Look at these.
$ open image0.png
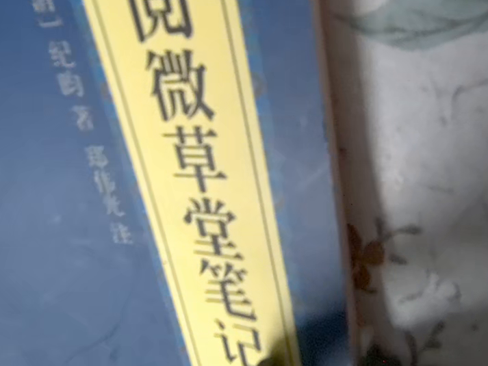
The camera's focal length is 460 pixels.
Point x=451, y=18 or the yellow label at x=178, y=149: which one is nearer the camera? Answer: point x=451, y=18
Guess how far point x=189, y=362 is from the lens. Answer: 11.2 cm
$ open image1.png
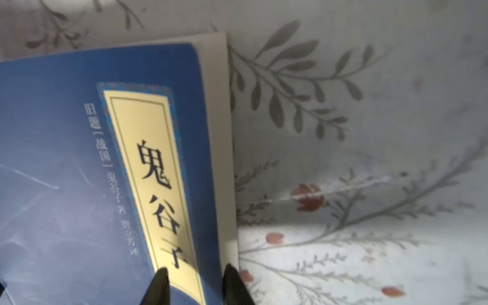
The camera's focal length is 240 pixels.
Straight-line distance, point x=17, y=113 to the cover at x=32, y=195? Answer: 3.3 cm
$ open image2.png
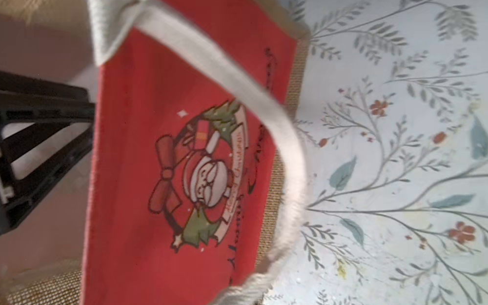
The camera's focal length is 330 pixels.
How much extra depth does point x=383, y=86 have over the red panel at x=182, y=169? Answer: 12.9 cm
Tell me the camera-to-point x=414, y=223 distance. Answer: 28.6 cm
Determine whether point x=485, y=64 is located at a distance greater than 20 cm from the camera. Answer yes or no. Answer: yes
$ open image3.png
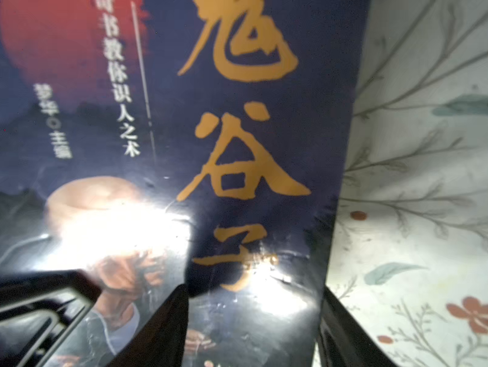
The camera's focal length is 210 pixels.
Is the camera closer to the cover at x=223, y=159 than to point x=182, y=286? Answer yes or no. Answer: yes
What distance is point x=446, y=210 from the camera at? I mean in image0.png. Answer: 7.2 cm
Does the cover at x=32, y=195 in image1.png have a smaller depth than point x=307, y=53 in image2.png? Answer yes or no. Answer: yes
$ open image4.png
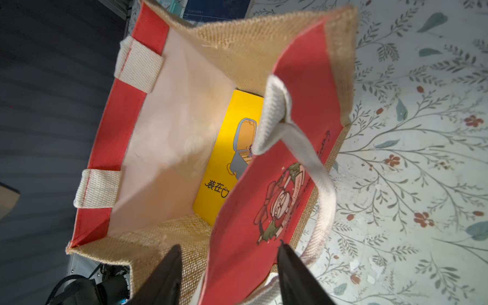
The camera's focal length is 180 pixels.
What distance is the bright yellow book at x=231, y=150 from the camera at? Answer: 29.1 cm
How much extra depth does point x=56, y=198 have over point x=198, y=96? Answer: 27.0 cm
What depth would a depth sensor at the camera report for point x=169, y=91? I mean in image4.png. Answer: 20.9 cm
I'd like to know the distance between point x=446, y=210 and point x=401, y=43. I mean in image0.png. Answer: 2.7 cm
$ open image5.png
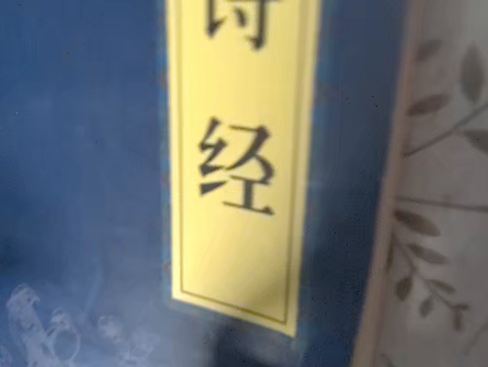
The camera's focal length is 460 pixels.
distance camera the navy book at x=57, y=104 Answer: 10.0 cm
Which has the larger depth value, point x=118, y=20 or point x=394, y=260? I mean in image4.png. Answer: point x=118, y=20
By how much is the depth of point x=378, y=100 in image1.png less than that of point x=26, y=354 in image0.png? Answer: 6.4 cm
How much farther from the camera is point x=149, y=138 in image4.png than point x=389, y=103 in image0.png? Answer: 14.2 cm
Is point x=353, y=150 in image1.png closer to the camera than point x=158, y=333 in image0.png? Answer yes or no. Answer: yes
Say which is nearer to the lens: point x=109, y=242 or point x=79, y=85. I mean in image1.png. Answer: point x=79, y=85
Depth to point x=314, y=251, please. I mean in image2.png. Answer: 31.2 cm
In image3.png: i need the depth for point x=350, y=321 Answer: 6.8 cm
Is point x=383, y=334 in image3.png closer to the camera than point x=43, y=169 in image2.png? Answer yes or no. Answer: yes
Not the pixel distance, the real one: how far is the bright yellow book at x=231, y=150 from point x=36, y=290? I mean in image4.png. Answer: 75.6 cm
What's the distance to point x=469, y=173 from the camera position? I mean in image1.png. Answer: 8.6 cm
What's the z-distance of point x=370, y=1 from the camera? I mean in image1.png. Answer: 7.2 cm
